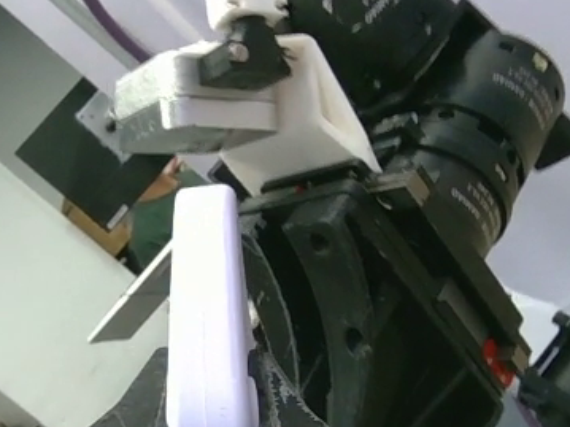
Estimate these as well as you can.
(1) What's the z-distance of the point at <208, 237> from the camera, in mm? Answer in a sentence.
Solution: The distance from the camera to the point at <208, 237> is 123 millimetres.
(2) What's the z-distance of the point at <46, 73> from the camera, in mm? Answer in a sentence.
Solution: The distance from the camera to the point at <46, 73> is 3746 millimetres.
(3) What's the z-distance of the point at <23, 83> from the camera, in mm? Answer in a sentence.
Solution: The distance from the camera to the point at <23, 83> is 3625 millimetres.
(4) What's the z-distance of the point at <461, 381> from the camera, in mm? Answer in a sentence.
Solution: The distance from the camera to the point at <461, 381> is 232 millimetres.
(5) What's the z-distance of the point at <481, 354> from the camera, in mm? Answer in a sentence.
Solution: The distance from the camera to the point at <481, 354> is 233 millimetres.
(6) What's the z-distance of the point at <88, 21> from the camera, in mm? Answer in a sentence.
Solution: The distance from the camera to the point at <88, 21> is 816 millimetres.
